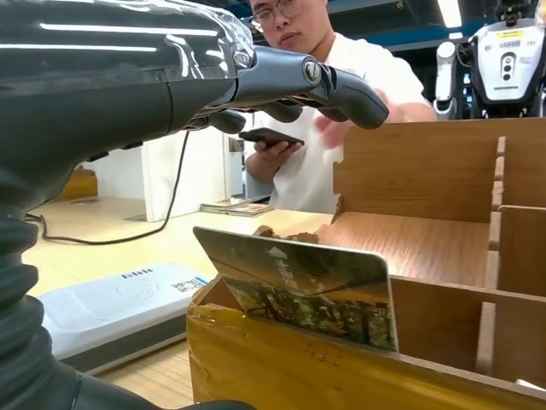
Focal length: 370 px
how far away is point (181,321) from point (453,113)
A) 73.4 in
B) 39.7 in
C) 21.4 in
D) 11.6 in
A)
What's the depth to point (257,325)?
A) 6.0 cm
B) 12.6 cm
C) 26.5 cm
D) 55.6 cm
B)
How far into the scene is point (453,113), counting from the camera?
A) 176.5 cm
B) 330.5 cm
A)
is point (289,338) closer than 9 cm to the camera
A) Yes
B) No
B)
